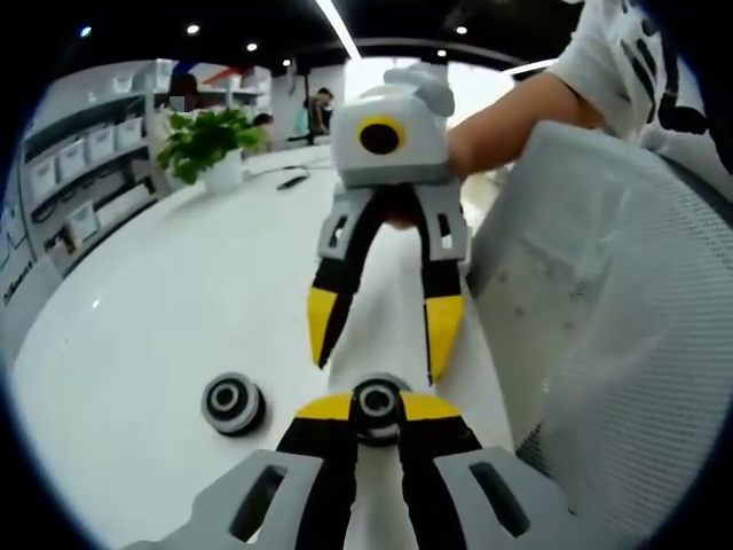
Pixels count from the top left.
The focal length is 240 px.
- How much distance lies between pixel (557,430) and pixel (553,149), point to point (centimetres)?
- Around 23.5 cm.
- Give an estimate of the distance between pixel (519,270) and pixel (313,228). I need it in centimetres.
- Around 27.5 cm.
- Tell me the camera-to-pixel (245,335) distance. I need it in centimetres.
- Around 18.2 cm.
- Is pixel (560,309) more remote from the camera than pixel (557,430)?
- Yep.
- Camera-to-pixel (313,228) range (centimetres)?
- Around 34.3 cm.
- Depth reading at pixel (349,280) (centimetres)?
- Around 15.7 cm.
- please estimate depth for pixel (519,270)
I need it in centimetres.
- Around 20.1 cm.
